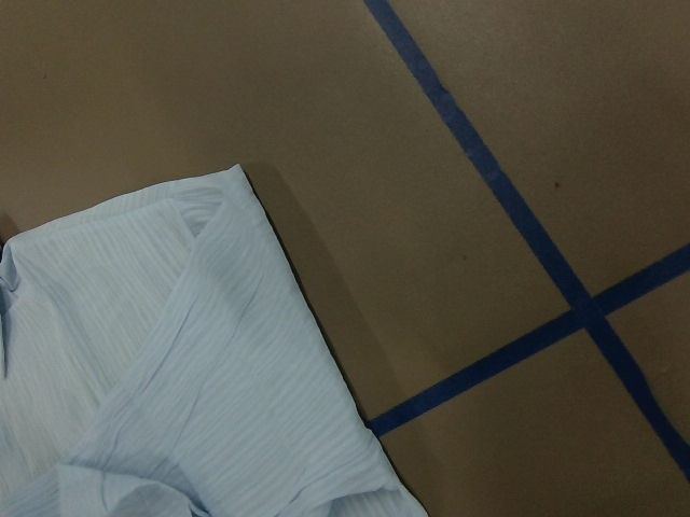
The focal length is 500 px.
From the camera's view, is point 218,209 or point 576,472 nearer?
point 576,472

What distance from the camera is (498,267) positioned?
0.246 m

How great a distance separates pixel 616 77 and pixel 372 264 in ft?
0.475

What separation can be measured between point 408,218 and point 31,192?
28.3 centimetres

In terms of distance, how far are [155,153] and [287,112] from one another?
0.319 ft

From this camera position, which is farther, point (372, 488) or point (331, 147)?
point (331, 147)

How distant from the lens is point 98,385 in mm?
341

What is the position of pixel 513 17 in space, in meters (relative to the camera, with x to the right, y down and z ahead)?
(0.081, -0.116, 0.242)

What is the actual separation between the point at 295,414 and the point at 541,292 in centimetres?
14.4

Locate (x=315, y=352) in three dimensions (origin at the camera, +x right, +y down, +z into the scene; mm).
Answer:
(-17, 51, 265)

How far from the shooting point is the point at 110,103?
0.336m

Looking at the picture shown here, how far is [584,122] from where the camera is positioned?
231mm

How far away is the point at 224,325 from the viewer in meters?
0.298

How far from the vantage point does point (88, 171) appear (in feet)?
1.126

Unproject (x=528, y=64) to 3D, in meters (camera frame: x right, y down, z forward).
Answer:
(0.088, -0.093, 0.240)

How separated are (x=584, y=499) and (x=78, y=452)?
12.65 inches

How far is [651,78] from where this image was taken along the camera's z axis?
22.1 cm

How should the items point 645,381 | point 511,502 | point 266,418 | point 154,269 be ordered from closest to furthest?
point 645,381 < point 511,502 < point 266,418 < point 154,269

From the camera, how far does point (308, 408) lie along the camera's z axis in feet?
0.882

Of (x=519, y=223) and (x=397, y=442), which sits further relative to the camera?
(x=397, y=442)

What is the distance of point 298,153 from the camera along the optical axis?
0.933 ft

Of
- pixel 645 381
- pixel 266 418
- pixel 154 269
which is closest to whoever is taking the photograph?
pixel 645 381

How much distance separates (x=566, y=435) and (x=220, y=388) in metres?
0.192
